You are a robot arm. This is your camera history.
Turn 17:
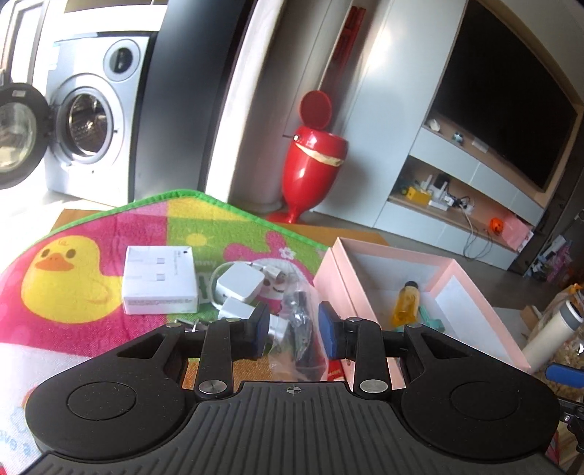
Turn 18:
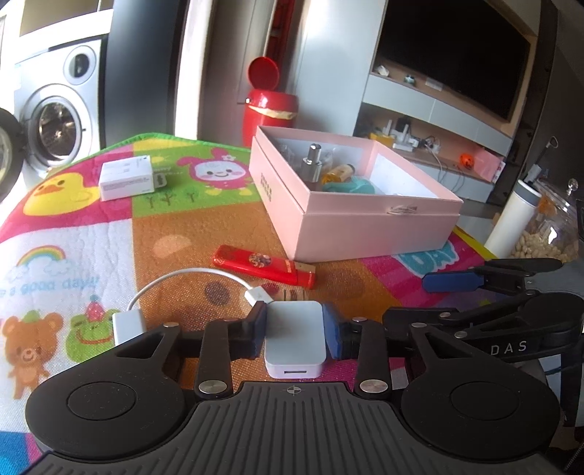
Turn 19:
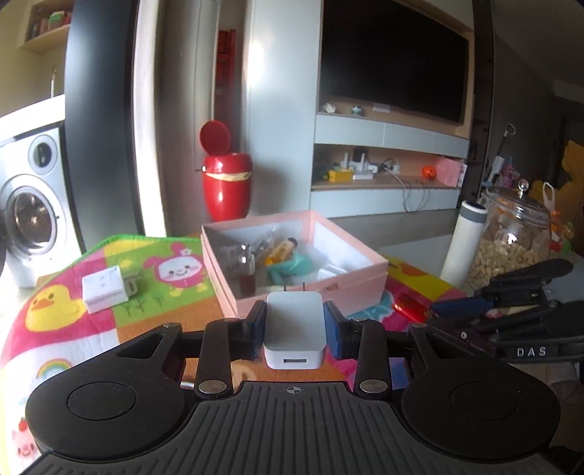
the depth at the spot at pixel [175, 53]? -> approx. 104.7 cm
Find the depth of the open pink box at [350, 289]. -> approx. 31.3 cm
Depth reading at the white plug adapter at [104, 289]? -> approx. 30.7 cm
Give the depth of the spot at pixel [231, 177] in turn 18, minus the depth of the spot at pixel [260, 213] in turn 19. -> -148.1 cm
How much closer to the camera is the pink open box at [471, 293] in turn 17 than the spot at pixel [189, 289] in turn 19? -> 7.0 cm
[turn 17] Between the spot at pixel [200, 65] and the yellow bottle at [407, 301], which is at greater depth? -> the spot at pixel [200, 65]
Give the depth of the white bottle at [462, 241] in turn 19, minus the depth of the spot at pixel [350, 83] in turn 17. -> -90.1 cm
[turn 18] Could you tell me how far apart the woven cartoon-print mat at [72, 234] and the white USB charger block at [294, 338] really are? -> approx. 23.3 cm
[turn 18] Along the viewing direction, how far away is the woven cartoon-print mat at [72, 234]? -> approx. 20.1 cm
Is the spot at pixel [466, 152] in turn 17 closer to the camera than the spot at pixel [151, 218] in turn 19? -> no
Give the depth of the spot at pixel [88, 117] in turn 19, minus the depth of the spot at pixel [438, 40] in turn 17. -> -25.0 cm
